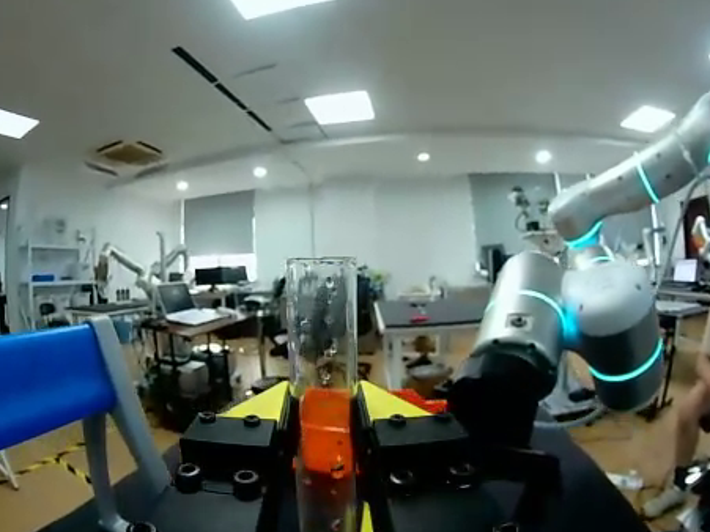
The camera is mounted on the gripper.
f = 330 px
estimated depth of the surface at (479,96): 280 centimetres
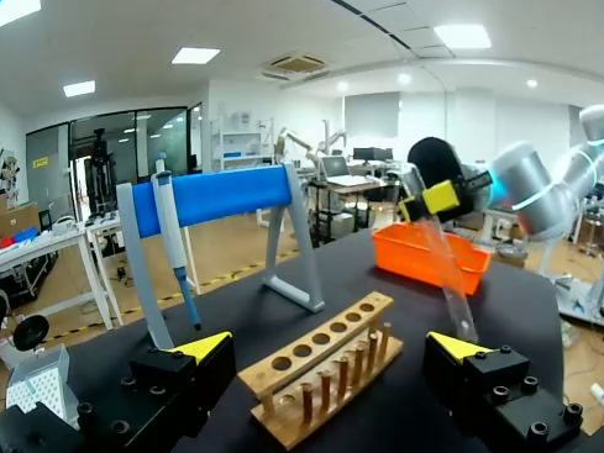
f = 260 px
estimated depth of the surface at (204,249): 291 centimetres
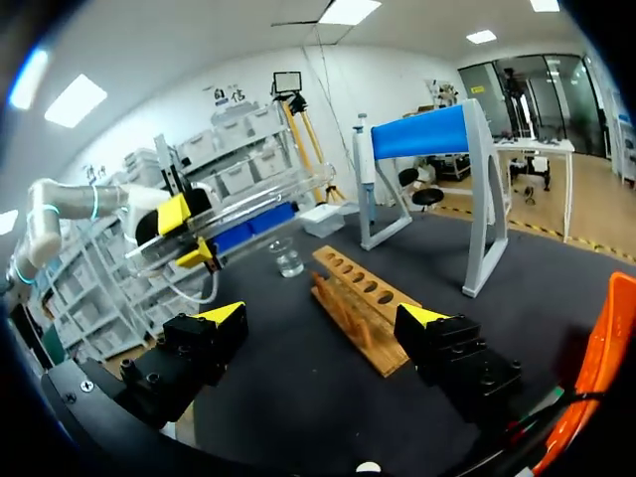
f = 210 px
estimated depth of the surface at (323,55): 221 centimetres
